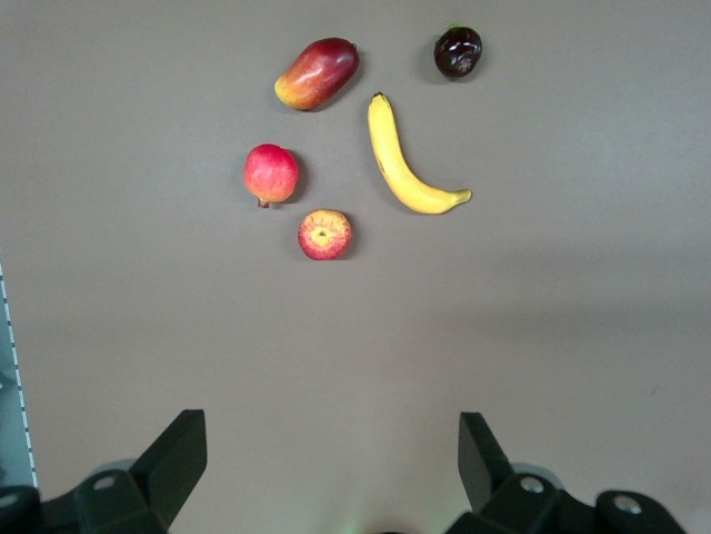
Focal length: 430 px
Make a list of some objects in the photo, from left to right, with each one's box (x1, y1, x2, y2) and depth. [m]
1. red apple: [243, 144, 299, 208]; 0.572 m
2. red apple: [274, 38, 359, 110]; 0.560 m
3. red apple: [298, 209, 352, 260]; 0.581 m
4. yellow banana: [368, 92, 472, 215]; 0.586 m
5. dark purple eggplant: [433, 26, 482, 79]; 0.540 m

